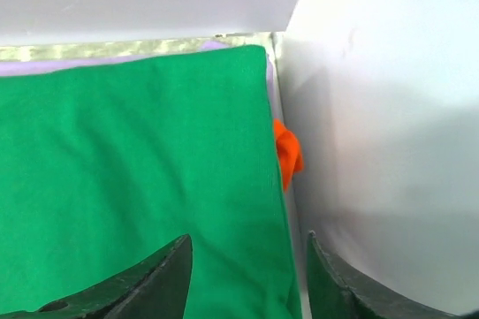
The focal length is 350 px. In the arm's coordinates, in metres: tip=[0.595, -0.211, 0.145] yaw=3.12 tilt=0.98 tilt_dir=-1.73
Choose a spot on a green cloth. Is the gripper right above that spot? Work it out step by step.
Green cloth: at (100, 163)
Spot straight below the gripper: (234, 241)
Error right in the picture ~ -0.074 m
Error up in the picture ~ 0.043 m
Picture right, in the arm's axes = (cos(yaw), sin(yaw)) = (cos(3.12), sin(3.12)) = (-1.000, 0.022)
Picture up, in the arm's axes = (-sin(yaw), cos(yaw)) = (-0.022, -1.000)
Move = error right * picture right + error up * picture up = -0.074 * (-1.000, 0.022) + 0.043 * (-0.022, -1.000) = (0.073, -0.045) m
New position = tip + move = (0.595, -0.211) + (0.073, -0.045) = (0.668, -0.256) m
Length of the move = sqrt(0.073**2 + (-0.045)**2) = 0.086 m
Lined up (within 0.02 m)? 0.086 >= 0.02, so no
